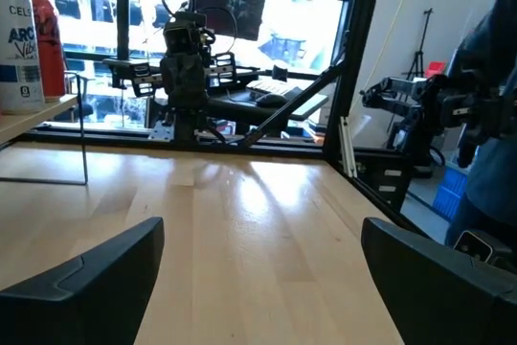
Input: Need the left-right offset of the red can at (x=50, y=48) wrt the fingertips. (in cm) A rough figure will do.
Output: Left: 24 cm.
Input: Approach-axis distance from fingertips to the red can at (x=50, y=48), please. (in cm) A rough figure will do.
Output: 31 cm.
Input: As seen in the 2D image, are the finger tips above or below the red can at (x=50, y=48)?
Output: Below.
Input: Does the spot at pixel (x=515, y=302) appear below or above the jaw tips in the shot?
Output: Below.
